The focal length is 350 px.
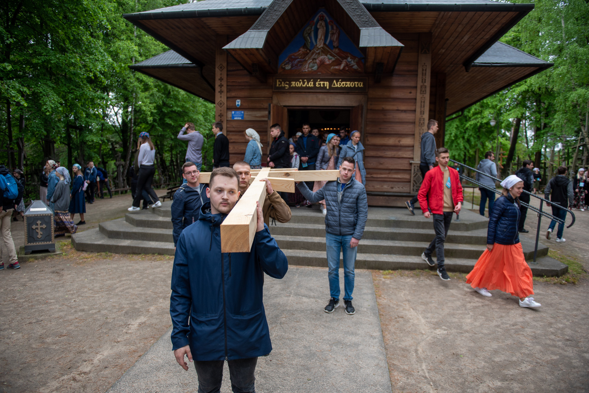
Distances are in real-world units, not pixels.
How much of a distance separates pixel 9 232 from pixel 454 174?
26.2 feet

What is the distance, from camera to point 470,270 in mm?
6340

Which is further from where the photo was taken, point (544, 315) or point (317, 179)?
point (544, 315)

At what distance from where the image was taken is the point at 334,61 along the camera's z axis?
8.91 meters

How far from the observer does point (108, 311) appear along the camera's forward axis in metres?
4.70

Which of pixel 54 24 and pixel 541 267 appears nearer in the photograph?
pixel 541 267

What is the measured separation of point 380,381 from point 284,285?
2638mm

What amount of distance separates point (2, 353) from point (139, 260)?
133 inches

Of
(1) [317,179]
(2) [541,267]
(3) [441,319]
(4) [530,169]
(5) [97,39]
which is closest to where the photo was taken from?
(1) [317,179]

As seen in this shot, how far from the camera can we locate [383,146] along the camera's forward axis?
29.7 ft

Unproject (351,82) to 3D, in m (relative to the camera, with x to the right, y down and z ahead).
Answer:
(1.43, -2.88, 8.88)

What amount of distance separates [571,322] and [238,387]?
4.65m

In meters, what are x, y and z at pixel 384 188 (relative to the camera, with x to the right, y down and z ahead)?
(2.36, -0.22, 9.13)

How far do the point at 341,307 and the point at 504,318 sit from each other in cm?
212

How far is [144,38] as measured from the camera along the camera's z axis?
64.6 feet

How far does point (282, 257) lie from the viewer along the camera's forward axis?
6.82ft

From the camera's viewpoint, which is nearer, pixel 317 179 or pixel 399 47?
pixel 317 179

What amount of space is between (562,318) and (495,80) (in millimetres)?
10021

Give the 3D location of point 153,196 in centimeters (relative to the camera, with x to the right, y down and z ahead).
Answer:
(-371, -1, 920)

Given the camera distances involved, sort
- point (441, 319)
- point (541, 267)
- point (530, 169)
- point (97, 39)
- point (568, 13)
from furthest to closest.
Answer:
point (568, 13), point (97, 39), point (530, 169), point (541, 267), point (441, 319)

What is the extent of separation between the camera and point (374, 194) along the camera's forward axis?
9.12 meters

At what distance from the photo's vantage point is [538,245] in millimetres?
7160

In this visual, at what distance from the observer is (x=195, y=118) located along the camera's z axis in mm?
23391
